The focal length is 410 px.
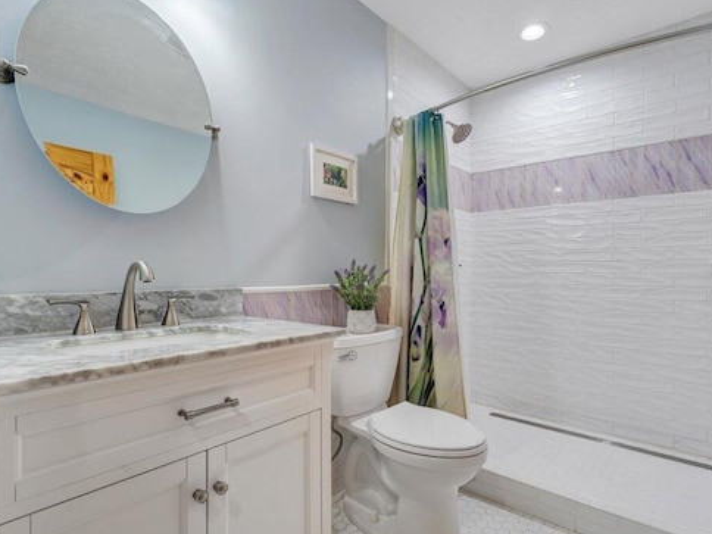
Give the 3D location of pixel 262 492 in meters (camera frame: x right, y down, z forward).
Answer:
(-0.21, 0.53, 0.98)

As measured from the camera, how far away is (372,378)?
1696 mm

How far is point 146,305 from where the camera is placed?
128cm

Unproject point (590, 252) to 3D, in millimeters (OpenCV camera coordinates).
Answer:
(1399, -87, 2328)

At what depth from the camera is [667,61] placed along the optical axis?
2.09 metres

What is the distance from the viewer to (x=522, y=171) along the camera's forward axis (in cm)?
261

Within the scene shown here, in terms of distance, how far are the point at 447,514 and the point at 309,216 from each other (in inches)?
50.3

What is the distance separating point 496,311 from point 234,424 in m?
2.16

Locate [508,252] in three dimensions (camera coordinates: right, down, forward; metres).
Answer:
(1.02, -0.10, 2.66)

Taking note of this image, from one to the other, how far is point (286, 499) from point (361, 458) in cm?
76

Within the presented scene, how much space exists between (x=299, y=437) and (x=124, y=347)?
0.49 m

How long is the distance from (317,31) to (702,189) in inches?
80.5

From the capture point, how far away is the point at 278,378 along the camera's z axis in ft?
3.37

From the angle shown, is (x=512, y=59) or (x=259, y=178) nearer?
(x=259, y=178)

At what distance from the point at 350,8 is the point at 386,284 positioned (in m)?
1.36

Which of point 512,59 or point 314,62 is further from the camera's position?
point 512,59

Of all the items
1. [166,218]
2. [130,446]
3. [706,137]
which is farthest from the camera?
[706,137]

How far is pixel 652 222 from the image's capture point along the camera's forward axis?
2121 mm

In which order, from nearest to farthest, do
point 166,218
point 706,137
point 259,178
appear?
1. point 166,218
2. point 259,178
3. point 706,137

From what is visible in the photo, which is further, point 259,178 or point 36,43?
point 259,178

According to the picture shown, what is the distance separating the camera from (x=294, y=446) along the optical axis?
1060 millimetres

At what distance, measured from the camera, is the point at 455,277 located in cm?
192

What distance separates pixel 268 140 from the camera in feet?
5.49
